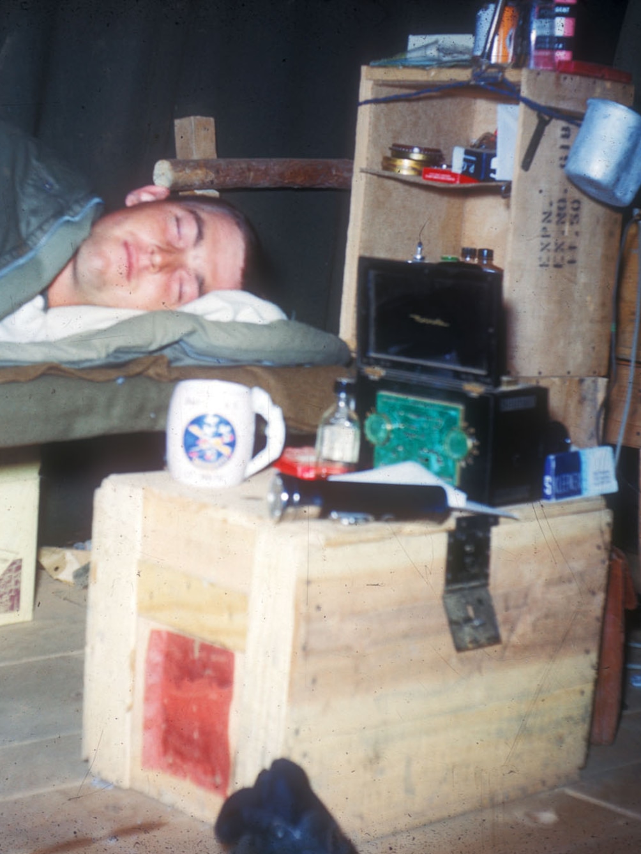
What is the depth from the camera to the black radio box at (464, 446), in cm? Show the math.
Edge pixels: (357, 408), (550, 426)
True span across the line of sight ≈ 26.8 cm
Span in the image = √((550 - 357)² + (426 - 408)²) = 194 px
Focal length ≈ 1090 px
Distance from the camera = focal length · true span / span in the image = 1090 · 26.8 / 194 = 150.6 cm
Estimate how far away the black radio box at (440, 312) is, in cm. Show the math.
Edge pixels: (357, 320), (504, 320)
True span across the line of sight ≈ 20.7 cm
Span in the image = 504 - 357 = 147 px
Distance from the camera = focal length · true span / span in the image = 1090 · 20.7 / 147 = 153.5 cm
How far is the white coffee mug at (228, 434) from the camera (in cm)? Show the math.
Edge pixels: (165, 433), (285, 433)
True span across the line of sight ≈ 15.8 cm
Span in the image = 285 - 165 = 120 px
Distance from the camera = focal length · true span / span in the image = 1090 · 15.8 / 120 = 143.5 cm
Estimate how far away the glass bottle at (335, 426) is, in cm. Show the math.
Edge pixels: (345, 377), (335, 463)
True span across the line of sight ≈ 12.4 cm
Span in the image = √((345 - 335)² + (463 - 377)²) = 87 px
Distance from the camera = focal length · true span / span in the image = 1090 · 12.4 / 87 = 155.4 cm
